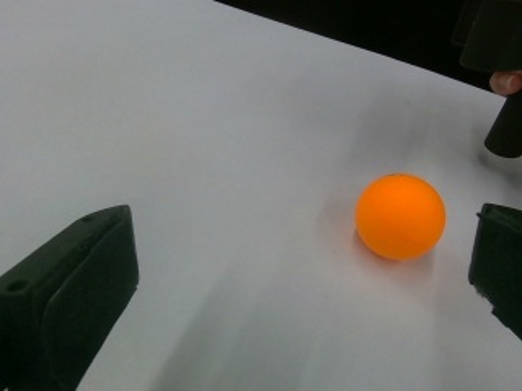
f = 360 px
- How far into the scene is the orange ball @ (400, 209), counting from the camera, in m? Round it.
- approx. 0.15 metres
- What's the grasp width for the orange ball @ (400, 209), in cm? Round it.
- approx. 4 centimetres
